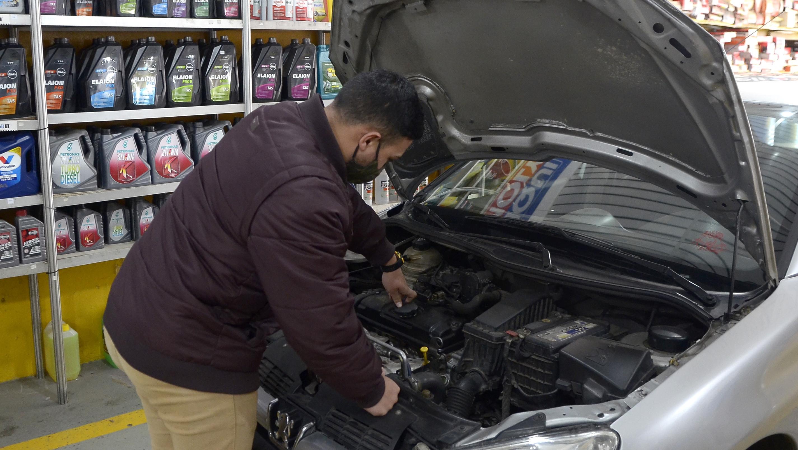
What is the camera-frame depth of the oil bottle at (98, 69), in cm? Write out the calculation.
Edge pixels: (108, 36), (112, 110)
True size parallel to the image plane: about 39.0 cm
Apparent size = sqrt((112 - 108)^2 + (110 - 36)^2) = 74 px
Focal length: about 680 px
Depth = focal length * true size / apparent size = 680 * 39.0 / 74 = 358.4 cm
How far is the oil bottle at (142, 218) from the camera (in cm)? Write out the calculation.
Edge pixels: (135, 197), (135, 241)
True size parallel to the image plane: about 25.1 cm
Apparent size = 241 - 197 = 44 px
Depth = focal length * true size / apparent size = 680 * 25.1 / 44 = 387.9 cm
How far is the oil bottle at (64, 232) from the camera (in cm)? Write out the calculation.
Edge pixels: (58, 210), (62, 254)
True size parallel to the image plane: about 23.6 cm
Apparent size = sqrt((62 - 58)^2 + (254 - 210)^2) = 44 px
Depth = focal length * true size / apparent size = 680 * 23.6 / 44 = 364.7 cm
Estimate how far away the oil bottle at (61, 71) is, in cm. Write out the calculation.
Edge pixels: (59, 38), (59, 112)
True size parallel to the image plane: about 37.8 cm
Apparent size = 112 - 38 = 74 px
Depth = focal length * true size / apparent size = 680 * 37.8 / 74 = 347.4 cm
